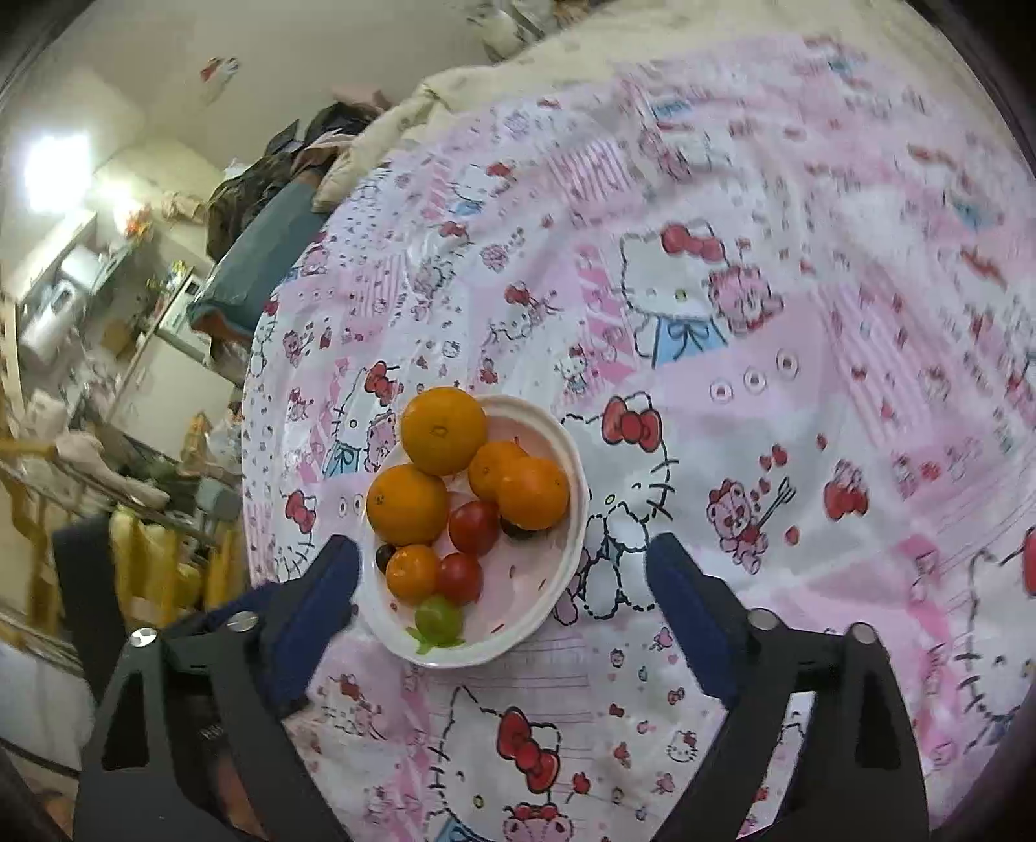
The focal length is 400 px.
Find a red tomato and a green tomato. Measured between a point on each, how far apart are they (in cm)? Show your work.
Red tomato: at (458, 580), depth ~ 24.3 cm
Green tomato: at (437, 618), depth ~ 22.7 cm
Difference across the image ~ 2.4 cm
Depth difference = 24.3 - 22.7 = 1.6 cm
Distance = sqrt(difference across the image**2 + depth difference**2) = sqrt(2.4**2 + 1.6**2) = 2.9 cm
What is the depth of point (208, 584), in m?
1.23
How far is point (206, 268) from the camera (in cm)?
215.6
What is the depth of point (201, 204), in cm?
194.7
